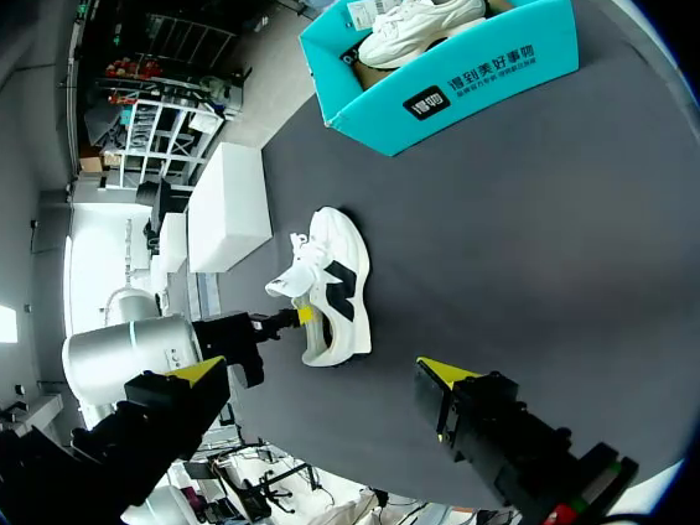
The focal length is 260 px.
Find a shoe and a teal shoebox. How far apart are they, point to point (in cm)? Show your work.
Shoe: pixel (323, 279), depth ~ 43.1 cm
Teal shoebox: pixel (398, 123), depth ~ 32.6 cm
Difference across the image ~ 25.4 cm
Depth difference = 43.1 - 32.6 = 10.5 cm
Total distance = sqrt(difference across the image**2 + depth difference**2) = sqrt(25.4**2 + 10.5**2) = 27.5 cm
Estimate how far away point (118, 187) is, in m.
3.62
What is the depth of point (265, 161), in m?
0.74
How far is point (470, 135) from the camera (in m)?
0.31
